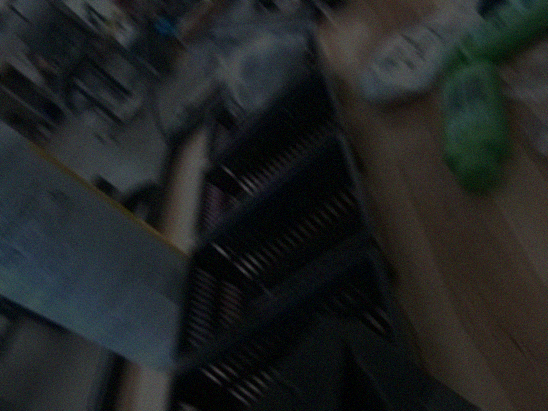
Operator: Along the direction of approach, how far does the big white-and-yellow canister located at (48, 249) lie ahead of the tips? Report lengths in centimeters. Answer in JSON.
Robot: {"result_cm": 21.1}
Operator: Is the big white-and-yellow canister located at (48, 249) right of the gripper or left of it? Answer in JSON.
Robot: {"result": "left"}
